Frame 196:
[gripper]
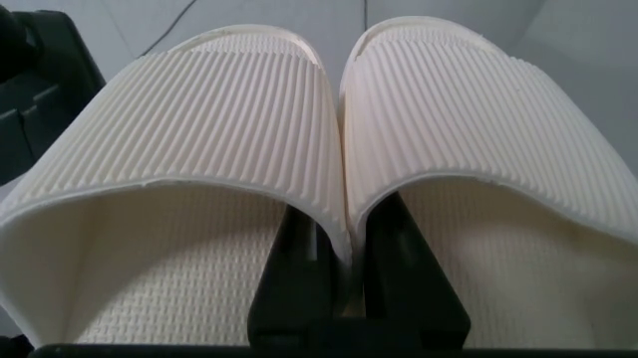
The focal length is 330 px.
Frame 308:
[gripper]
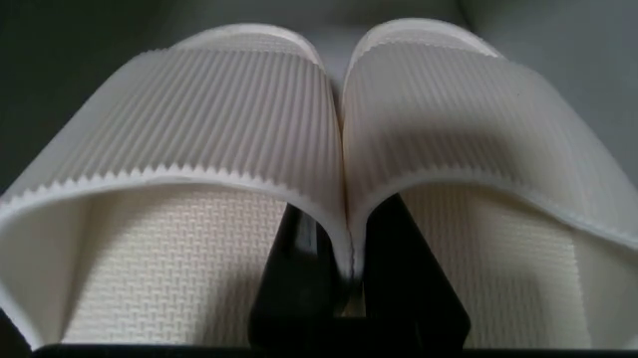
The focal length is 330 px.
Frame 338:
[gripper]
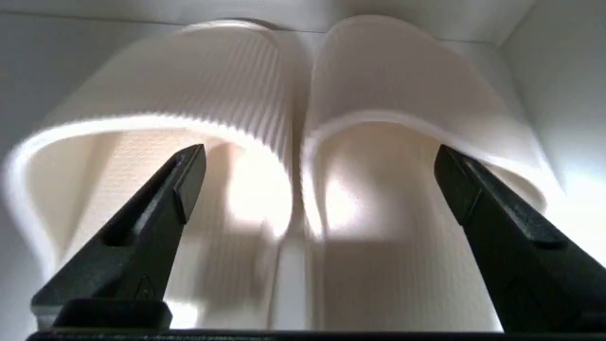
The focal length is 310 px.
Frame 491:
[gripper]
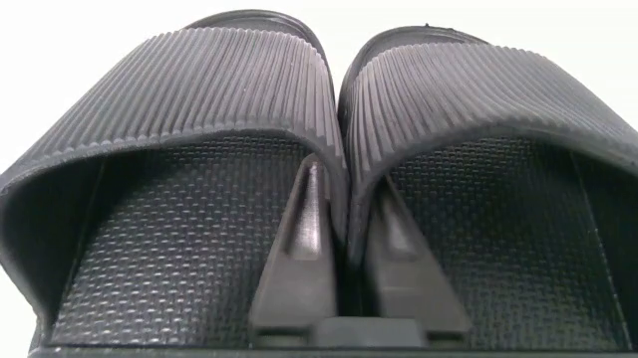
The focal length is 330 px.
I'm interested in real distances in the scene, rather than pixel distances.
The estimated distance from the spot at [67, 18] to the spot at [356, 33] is 25 cm.
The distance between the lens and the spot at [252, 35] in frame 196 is 18 cm.
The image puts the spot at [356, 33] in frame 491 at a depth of 24 cm.
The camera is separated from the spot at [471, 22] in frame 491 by 23 cm.
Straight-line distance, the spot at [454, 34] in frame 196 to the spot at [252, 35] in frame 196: 11 cm.
